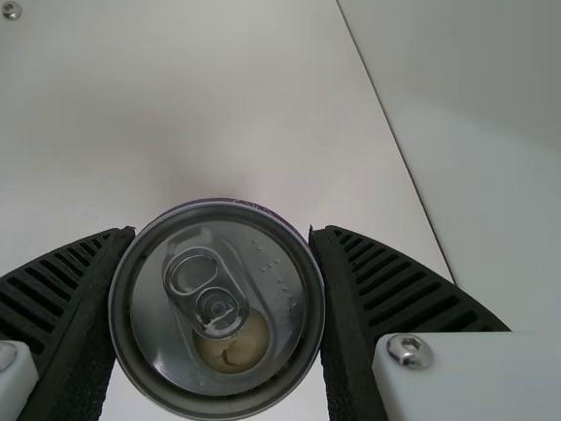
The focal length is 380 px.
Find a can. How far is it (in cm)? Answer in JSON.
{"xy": [216, 306], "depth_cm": 9.2}
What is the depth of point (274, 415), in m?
0.252
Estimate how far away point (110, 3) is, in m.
0.267
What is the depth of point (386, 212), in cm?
26.8
